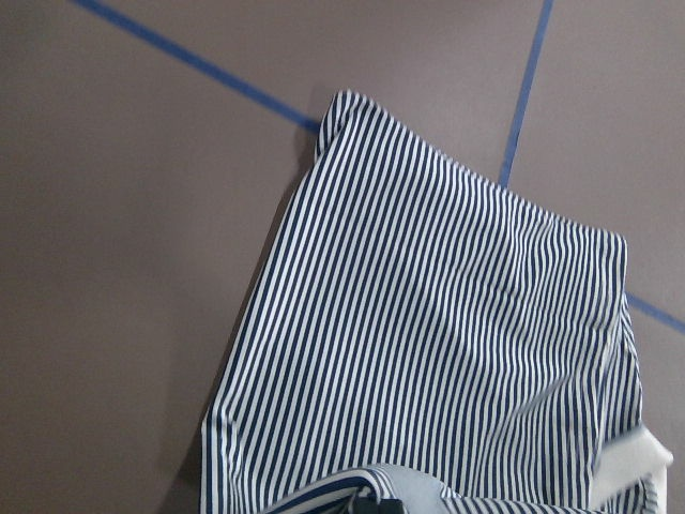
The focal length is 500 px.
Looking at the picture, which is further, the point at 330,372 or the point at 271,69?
the point at 271,69

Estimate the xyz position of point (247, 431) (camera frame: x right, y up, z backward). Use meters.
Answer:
(-0.059, -0.107, -0.310)

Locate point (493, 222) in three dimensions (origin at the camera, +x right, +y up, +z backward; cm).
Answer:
(12.0, 3.0, -39.6)

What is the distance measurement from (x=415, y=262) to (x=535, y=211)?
5.05 inches

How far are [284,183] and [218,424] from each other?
0.165 m

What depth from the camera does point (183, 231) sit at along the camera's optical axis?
1.059 ft

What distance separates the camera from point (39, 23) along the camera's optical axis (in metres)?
0.312

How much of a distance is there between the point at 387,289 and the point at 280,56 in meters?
0.189

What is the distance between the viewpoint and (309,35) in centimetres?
37.9

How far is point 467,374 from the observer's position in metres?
0.362

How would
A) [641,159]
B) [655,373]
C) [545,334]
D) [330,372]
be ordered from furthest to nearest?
[641,159], [655,373], [545,334], [330,372]

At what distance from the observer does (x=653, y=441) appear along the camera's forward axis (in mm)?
404

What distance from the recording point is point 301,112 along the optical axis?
365mm

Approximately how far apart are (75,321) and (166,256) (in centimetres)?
6.4

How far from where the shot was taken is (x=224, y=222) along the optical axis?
33.3 centimetres

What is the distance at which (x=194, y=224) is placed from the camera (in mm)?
326

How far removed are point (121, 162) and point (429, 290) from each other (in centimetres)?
22.7

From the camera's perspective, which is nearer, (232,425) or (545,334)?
(232,425)

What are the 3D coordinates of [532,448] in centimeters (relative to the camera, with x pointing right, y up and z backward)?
(14.0, -13.9, -36.7)

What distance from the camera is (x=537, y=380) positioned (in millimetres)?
381

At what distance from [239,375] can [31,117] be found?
20.3cm

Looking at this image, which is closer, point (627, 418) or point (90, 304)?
point (90, 304)

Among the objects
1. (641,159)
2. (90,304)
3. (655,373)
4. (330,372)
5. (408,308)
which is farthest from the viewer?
(641,159)
